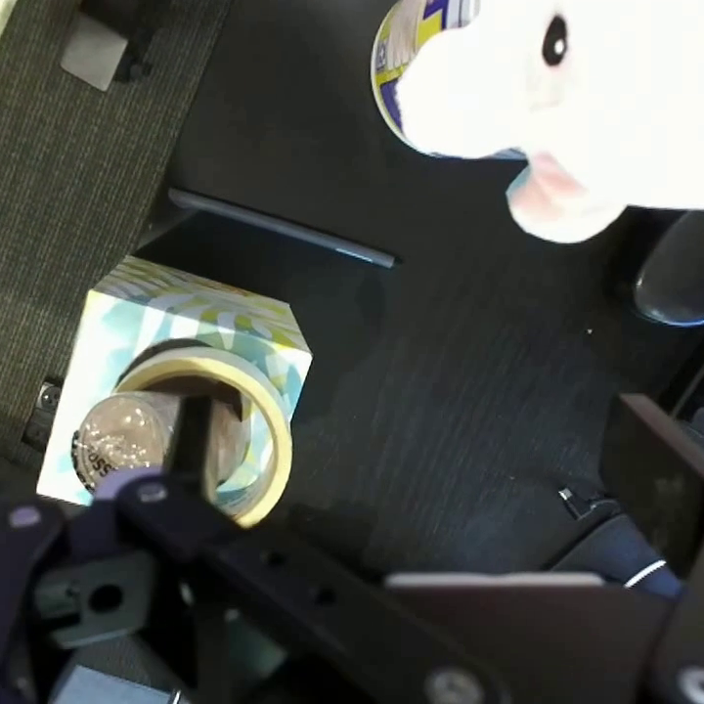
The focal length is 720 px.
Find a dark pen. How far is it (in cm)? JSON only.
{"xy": [286, 228], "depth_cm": 46.2}
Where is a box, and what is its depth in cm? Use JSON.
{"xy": [91, 342], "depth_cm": 34.3}
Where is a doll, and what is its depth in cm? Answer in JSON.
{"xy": [667, 98], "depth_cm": 17.9}
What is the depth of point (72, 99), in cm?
110.5
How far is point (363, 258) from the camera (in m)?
0.47
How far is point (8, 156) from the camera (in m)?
1.12
